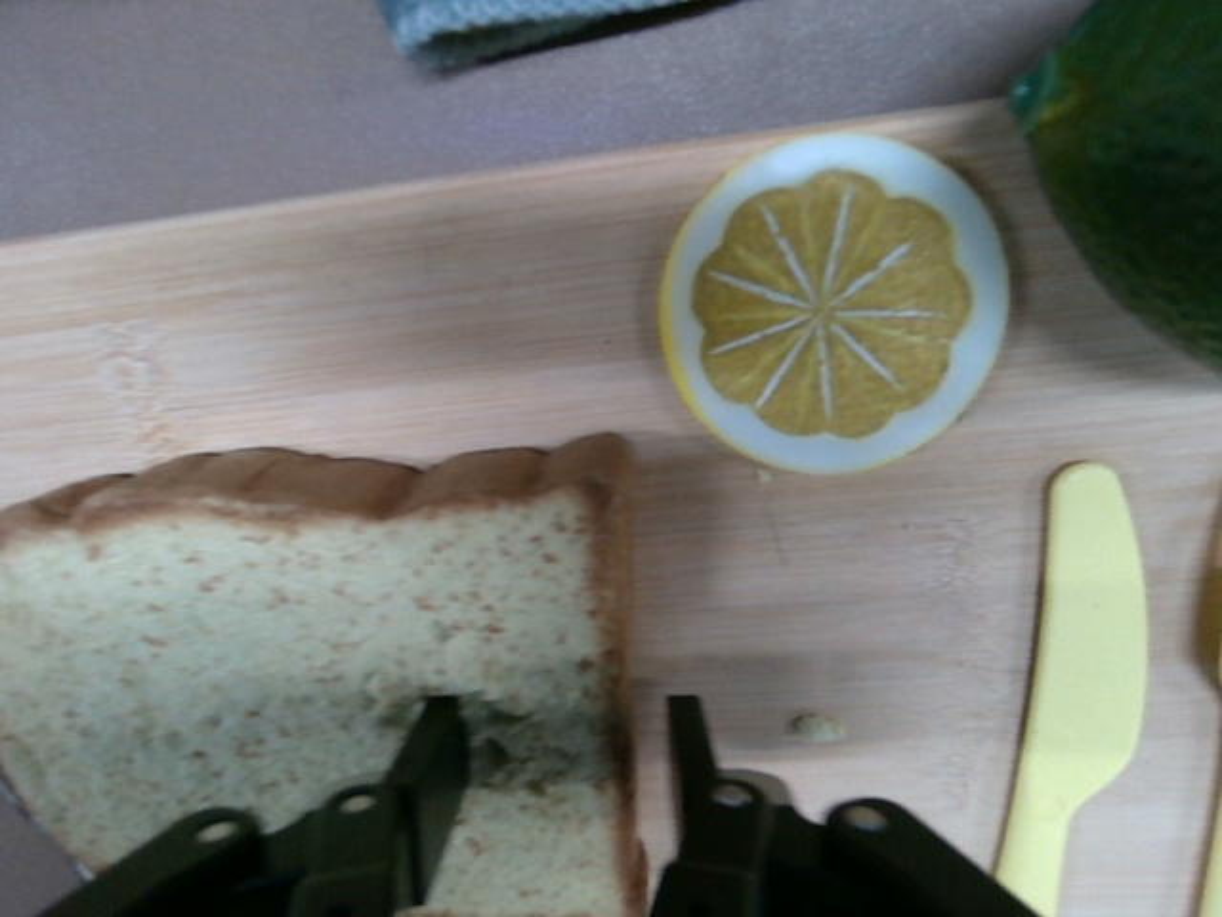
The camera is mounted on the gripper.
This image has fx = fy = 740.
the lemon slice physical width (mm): 59
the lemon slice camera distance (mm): 126
